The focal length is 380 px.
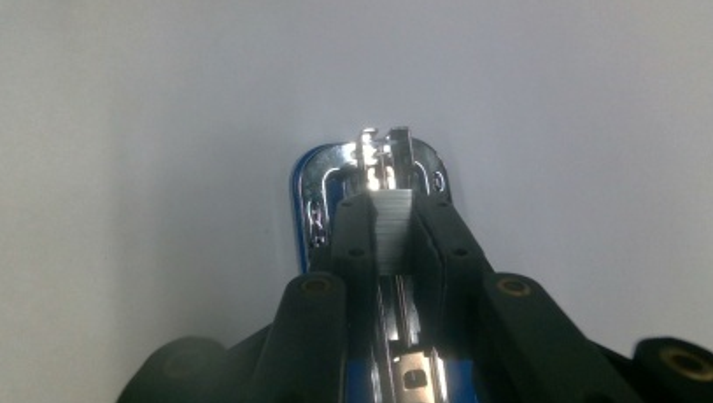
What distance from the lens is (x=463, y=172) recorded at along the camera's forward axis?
15.3 cm

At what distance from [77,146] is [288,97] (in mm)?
79

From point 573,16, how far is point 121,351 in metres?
0.23

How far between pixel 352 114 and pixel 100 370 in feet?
0.42

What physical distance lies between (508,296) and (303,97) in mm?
114

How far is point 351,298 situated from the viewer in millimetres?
73

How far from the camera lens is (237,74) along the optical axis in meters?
0.15

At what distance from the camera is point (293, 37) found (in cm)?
15.4

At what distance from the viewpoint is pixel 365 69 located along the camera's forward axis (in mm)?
156

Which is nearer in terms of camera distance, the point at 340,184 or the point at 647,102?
the point at 340,184

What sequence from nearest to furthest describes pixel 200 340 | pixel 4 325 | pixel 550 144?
pixel 200 340 → pixel 4 325 → pixel 550 144

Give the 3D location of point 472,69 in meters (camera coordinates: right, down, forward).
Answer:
(0.049, -0.056, 0.161)

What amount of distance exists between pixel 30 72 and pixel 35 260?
2.75 inches

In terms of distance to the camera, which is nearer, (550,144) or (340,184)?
(340,184)

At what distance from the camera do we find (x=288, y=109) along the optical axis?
0.15 m

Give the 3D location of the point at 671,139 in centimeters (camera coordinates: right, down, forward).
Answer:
(13.8, -2.7, 16.6)

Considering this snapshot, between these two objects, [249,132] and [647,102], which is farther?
[647,102]

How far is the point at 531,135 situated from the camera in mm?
159

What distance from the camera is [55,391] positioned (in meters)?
0.12

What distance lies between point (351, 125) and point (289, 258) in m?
0.06

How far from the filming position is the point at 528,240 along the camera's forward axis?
0.496ft

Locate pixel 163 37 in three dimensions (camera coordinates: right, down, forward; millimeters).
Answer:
(-76, -64, 149)

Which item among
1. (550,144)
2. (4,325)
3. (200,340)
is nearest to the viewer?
(200,340)
